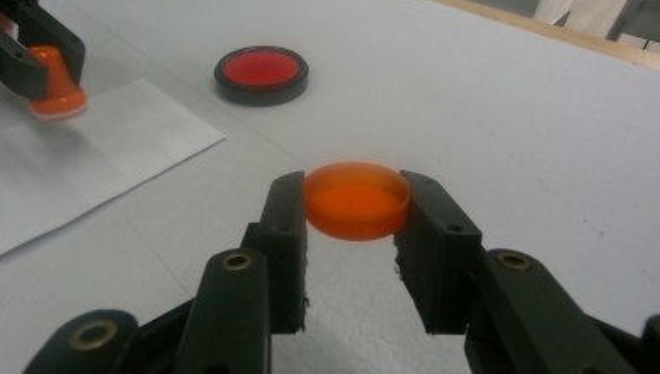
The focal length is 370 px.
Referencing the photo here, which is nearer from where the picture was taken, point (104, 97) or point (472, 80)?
point (104, 97)

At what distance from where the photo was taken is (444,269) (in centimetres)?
7.4

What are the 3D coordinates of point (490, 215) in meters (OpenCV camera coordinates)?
(0.082, 0.014, 0.192)

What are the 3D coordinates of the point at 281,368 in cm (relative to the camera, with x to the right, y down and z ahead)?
(-1.8, 6.6, 13.5)

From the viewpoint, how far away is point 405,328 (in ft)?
0.485

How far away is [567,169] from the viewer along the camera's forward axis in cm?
22.1

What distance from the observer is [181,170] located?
0.676 ft

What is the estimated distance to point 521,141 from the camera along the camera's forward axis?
0.237 m

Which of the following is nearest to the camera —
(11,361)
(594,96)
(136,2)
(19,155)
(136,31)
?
(11,361)

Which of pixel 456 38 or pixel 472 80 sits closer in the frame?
pixel 472 80

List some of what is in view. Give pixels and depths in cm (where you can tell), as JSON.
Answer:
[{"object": "flat orange round lid", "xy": [356, 198]}, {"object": "paper", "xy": [87, 170], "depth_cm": 20.3}, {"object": "stamp", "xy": [53, 82], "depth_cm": 17.8}]

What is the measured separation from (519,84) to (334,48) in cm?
15.3

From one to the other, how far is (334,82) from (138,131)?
0.142 m

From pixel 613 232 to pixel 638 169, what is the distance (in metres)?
0.064

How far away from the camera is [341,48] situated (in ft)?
1.057

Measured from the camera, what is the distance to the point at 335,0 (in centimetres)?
40.7

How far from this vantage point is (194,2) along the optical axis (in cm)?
38.9
